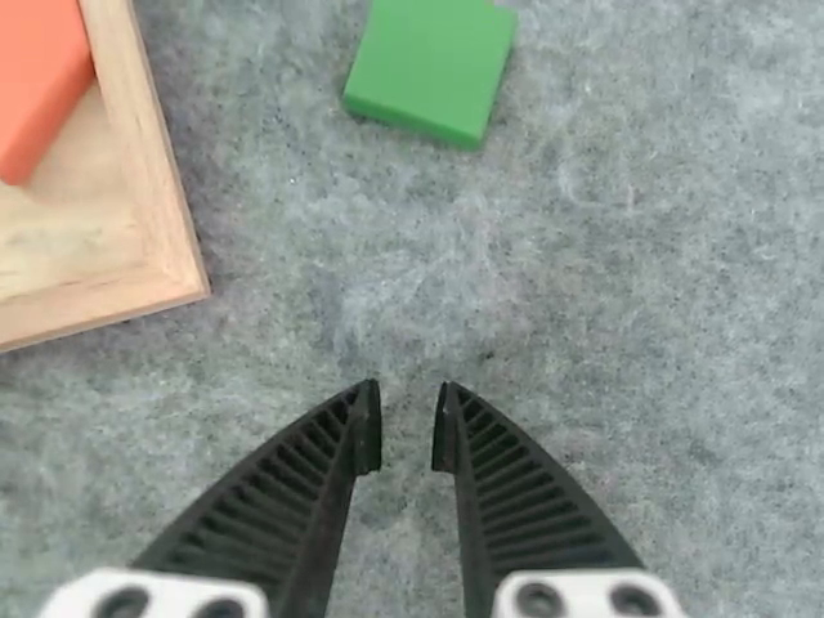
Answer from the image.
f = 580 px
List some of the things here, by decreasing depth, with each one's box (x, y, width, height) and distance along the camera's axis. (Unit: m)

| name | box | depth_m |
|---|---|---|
| green block | [344, 0, 172, 148] | 0.143 |
| wooden tray | [0, 0, 209, 351] | 0.134 |
| orange block | [0, 0, 94, 185] | 0.127 |

